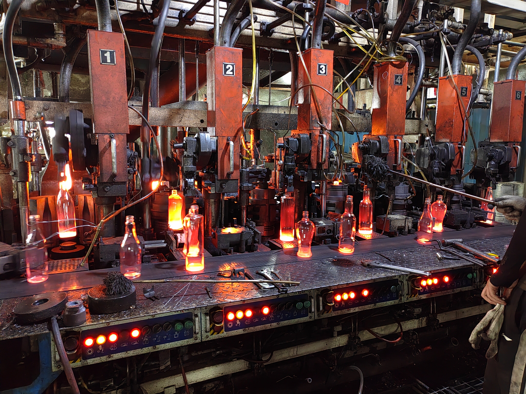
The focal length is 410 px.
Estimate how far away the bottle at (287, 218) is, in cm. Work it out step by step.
Edges: (288, 195), (286, 241)
Real span ≈ 27.1 cm
Span in the image = sqrt((288 - 286)^2 + (241 - 195)^2) = 46 px
Distance from the camera = focal length * real span / span in the image = 410 * 27.1 / 46 = 241.5 cm
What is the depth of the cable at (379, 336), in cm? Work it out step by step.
Edges: (369, 332), (400, 322)
Real span ≈ 15.0 cm
Span in the image = sqrt((400 - 369)^2 + (332 - 322)^2) = 33 px
Distance from the camera = focal length * real span / span in the image = 410 * 15.0 / 33 = 186.4 cm
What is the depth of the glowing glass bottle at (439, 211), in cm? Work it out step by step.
Edges: (438, 194), (441, 232)
Real span ≈ 23.6 cm
Span in the image = sqrt((441 - 438)^2 + (232 - 194)^2) = 38 px
Distance from the camera = focal length * real span / span in the image = 410 * 23.6 / 38 = 254.6 cm
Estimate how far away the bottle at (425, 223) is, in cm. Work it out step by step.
Edges: (425, 198), (425, 242)
Real span ≈ 26.9 cm
Span in the image = 242 - 198 = 44 px
Distance from the camera = focal length * real span / span in the image = 410 * 26.9 / 44 = 250.7 cm
